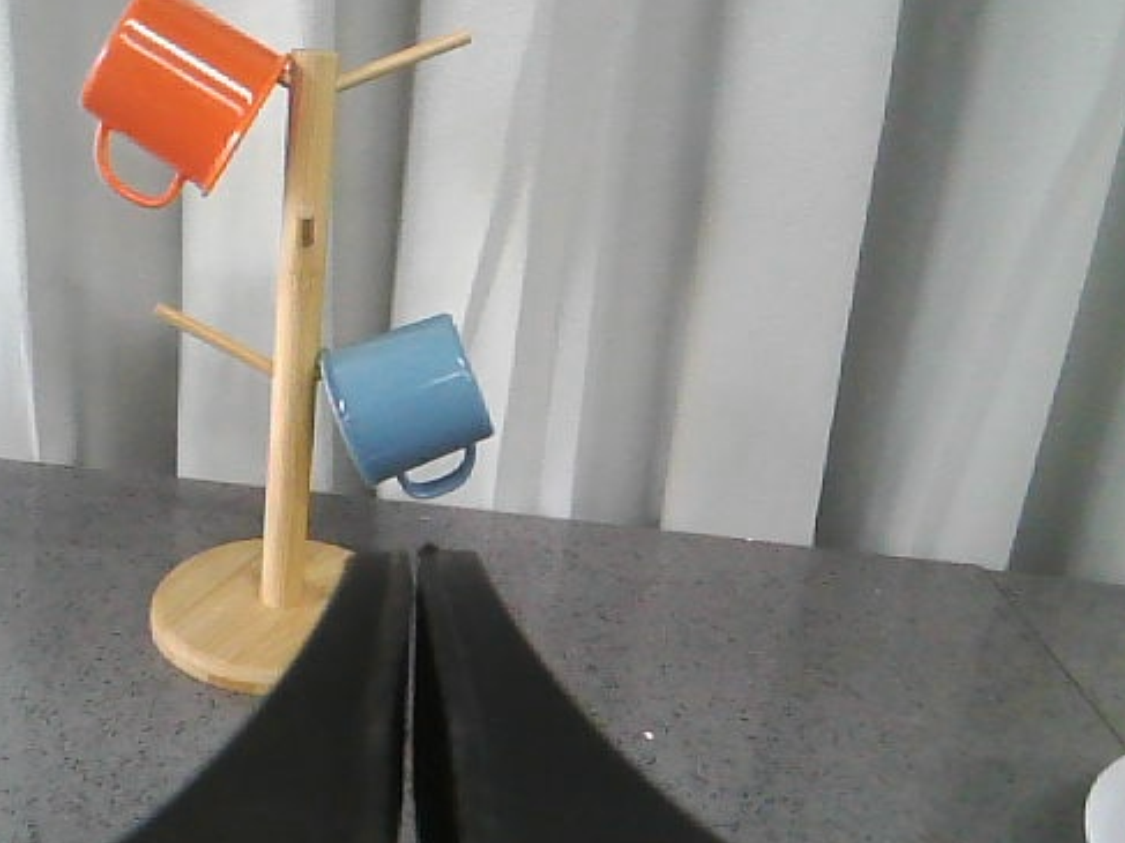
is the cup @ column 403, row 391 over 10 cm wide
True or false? false
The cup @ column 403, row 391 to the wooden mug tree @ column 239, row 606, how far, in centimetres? About 15.1 cm, straight-line.
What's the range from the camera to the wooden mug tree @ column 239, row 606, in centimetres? I'd estimate 58.5 cm.
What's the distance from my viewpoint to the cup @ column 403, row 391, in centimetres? It's 52.9 cm away.
